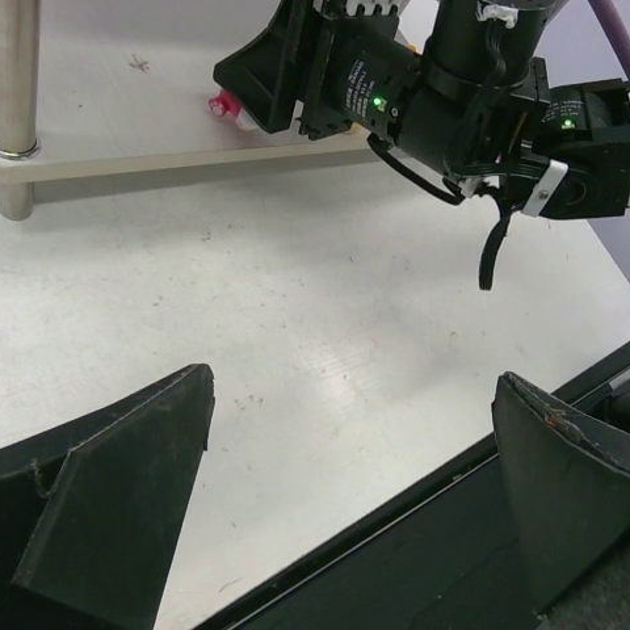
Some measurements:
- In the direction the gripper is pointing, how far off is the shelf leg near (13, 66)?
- 19.0 centimetres more.
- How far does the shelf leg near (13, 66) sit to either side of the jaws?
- From here, 18.5 centimetres left.
